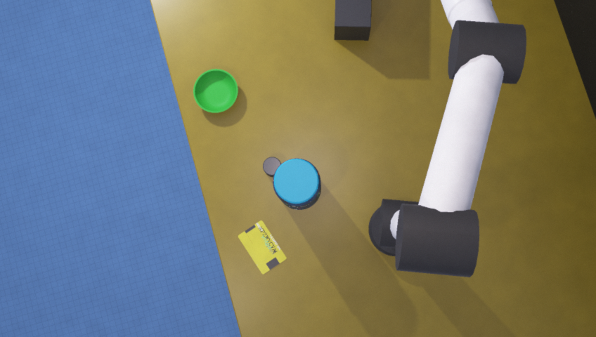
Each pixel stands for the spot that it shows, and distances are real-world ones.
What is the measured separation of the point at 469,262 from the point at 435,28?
693 mm

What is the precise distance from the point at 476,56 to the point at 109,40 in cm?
170.7

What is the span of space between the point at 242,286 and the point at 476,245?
63.0 cm

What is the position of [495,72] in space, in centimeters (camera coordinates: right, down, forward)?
(24.2, -11.7, 85.5)

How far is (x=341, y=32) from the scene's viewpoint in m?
1.297

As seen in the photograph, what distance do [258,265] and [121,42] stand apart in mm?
1285

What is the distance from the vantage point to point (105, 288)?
221.6 cm

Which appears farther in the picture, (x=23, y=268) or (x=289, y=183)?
(x=23, y=268)

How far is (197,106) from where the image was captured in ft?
4.392

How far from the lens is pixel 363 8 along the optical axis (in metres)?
1.264

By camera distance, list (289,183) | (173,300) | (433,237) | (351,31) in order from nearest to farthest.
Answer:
(433,237) < (289,183) < (351,31) < (173,300)

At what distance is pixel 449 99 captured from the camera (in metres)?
0.860

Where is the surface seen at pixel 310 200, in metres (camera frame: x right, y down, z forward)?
(0.021, 0.055, 1.193)

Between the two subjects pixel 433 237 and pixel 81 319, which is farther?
pixel 81 319

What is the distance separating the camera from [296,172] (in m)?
1.182

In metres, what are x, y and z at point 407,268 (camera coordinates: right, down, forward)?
(0.122, 0.111, 0.774)

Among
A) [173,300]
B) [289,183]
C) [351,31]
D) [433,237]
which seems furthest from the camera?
[173,300]

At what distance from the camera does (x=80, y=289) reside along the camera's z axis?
2.219 metres

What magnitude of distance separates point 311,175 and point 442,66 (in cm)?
35.8

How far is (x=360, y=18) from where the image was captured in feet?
4.141

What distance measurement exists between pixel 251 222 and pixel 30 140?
127.2 centimetres

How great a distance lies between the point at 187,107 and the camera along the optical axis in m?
1.339
